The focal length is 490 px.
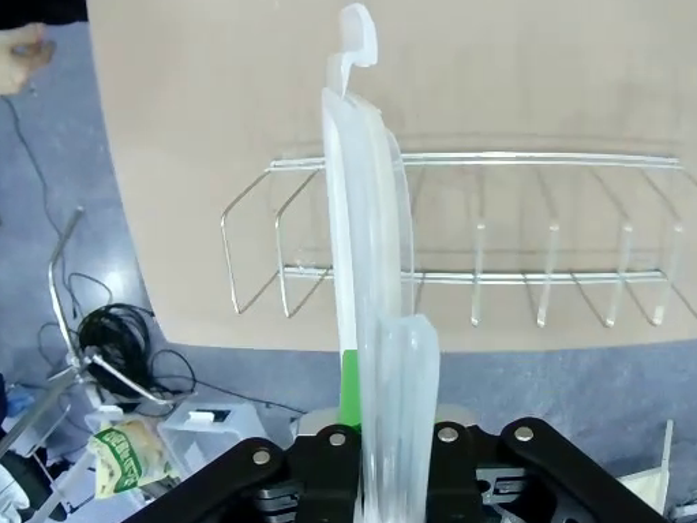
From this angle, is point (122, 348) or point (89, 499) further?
point (89, 499)

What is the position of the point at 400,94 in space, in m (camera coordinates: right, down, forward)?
(0.035, -0.112, 0.319)

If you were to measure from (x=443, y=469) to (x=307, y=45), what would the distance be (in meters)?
0.29

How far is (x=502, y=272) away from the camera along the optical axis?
1.178 feet

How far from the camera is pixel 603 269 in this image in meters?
0.34

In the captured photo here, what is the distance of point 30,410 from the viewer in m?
1.41

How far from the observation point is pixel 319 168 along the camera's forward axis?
13.77 inches

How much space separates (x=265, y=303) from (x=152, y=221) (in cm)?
12.2

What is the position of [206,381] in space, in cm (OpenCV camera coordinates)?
(-52.3, 44.3, 173.7)

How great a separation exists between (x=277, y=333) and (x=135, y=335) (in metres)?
1.51

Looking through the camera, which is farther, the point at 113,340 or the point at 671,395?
the point at 113,340

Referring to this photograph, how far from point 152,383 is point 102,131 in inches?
38.93

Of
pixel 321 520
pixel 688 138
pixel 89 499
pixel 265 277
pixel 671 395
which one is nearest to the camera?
pixel 321 520

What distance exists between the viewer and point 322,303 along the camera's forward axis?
15.74 inches

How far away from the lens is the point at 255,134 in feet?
1.16

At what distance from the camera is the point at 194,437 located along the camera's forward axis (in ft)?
5.83

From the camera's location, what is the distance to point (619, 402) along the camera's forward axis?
135.4 cm
